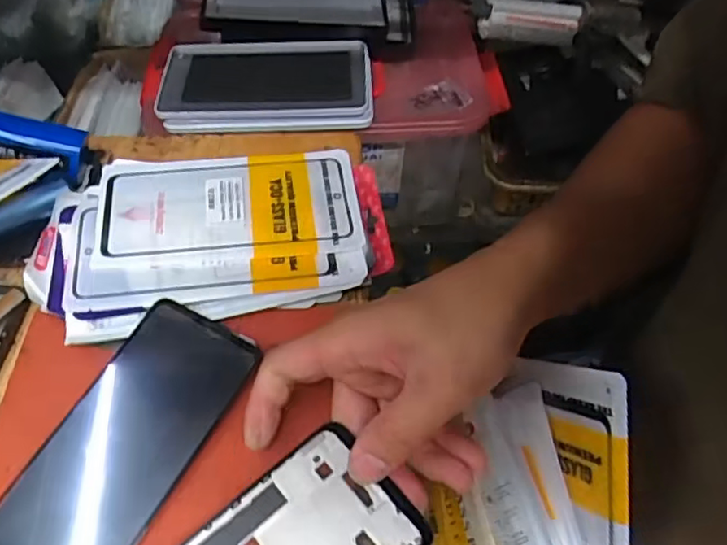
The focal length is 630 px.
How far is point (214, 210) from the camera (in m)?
0.428
